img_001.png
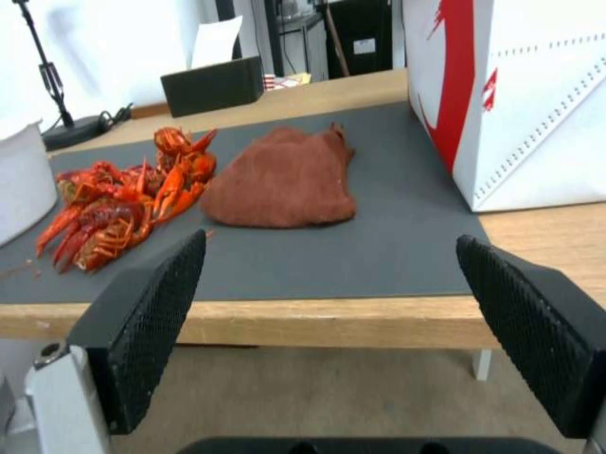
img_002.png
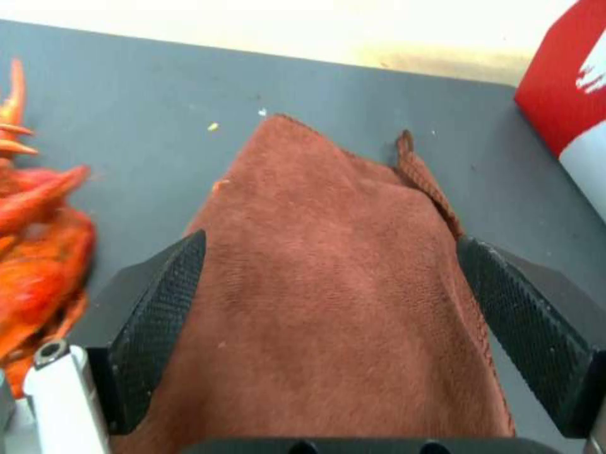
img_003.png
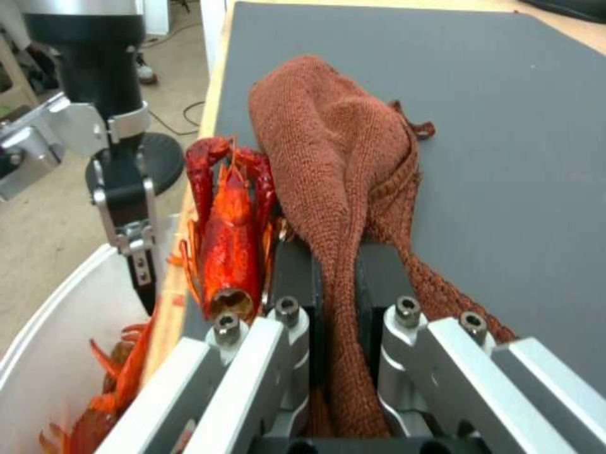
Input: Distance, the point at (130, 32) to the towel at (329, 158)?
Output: Just about 189 millimeters.
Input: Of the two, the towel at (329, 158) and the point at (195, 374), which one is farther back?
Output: The towel at (329, 158) lies farther out.
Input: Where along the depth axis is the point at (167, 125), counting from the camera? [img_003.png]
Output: It's roughly 1616 millimeters from the lens.
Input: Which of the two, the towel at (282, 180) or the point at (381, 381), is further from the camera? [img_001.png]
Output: the point at (381, 381)
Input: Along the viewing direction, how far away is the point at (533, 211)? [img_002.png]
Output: Around 206 millimeters.
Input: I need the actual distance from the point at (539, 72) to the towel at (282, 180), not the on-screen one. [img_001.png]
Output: Estimated: 229 millimeters.
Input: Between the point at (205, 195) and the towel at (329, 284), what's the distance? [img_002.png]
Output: My estimate is 91 millimeters.
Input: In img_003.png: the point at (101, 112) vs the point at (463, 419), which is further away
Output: The point at (101, 112) is further away.
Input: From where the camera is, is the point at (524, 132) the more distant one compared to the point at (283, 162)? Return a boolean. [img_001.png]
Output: false
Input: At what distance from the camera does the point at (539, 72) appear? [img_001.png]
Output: Roughly 215 millimeters from the viewpoint.
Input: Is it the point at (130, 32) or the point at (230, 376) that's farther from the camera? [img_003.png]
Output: That would be the point at (130, 32).
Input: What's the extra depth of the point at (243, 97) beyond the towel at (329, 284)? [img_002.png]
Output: 110 millimeters farther.
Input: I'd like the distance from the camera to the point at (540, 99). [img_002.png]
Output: About 259 millimeters.
